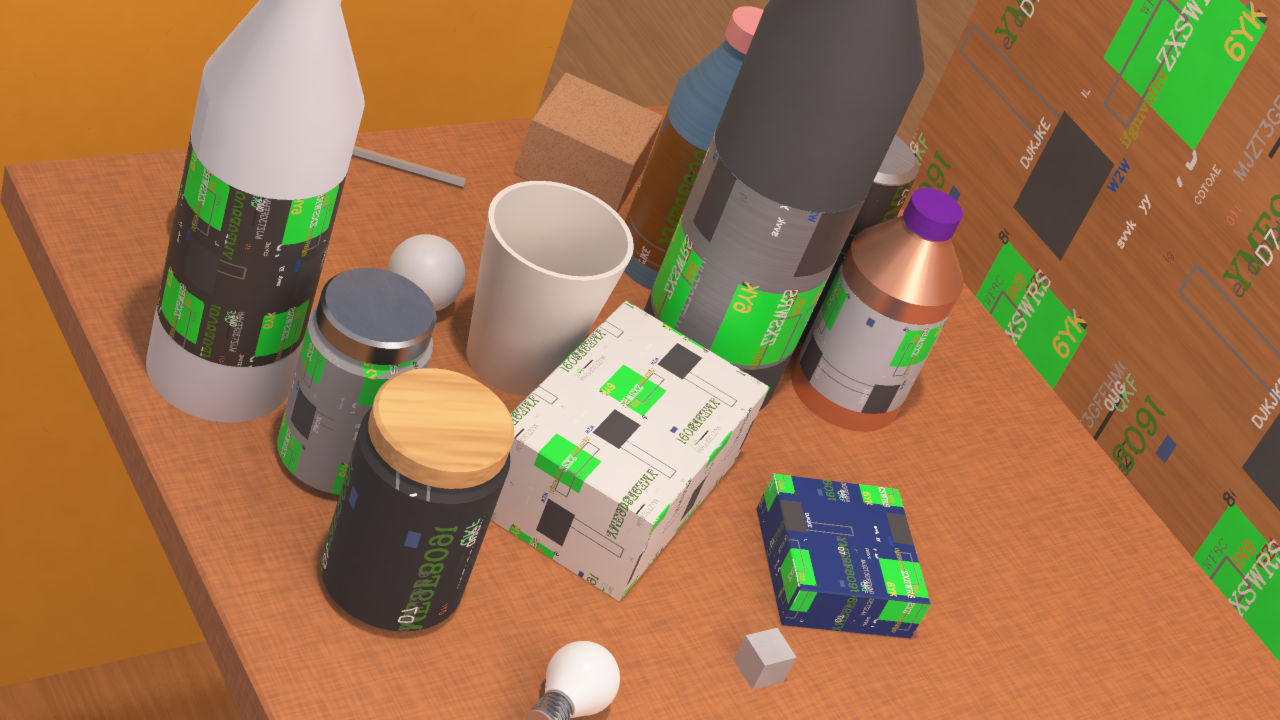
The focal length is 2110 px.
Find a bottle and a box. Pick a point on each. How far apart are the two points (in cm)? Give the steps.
Bottle: at (882, 316), depth ≈ 117.0 cm
Box: at (589, 141), depth ≈ 128.0 cm
Offset across the image ≈ 19.7 cm
Depth offset = 128.0 − 117.0 = 11.0 cm
Straight-line distance = √(offset across the image² + depth offset²) = √(19.7² + 11.0²) = 22.6 cm
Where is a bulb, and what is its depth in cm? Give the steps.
Pixel: (577, 682)
Edge pixels: (546, 674), (610, 702)
Size in pixels = √((610 − 546)² + (702 − 674)²) = 70 px
Real size ≈ 3.3 cm
Depth = focal length × real size / size in pixels = 2110 × 3.3 / 70 = 99.5 cm
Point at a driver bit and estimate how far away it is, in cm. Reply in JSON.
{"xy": [408, 167], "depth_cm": 127.4}
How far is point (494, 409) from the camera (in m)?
0.976
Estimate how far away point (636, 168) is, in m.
1.301
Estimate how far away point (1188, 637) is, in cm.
118.1
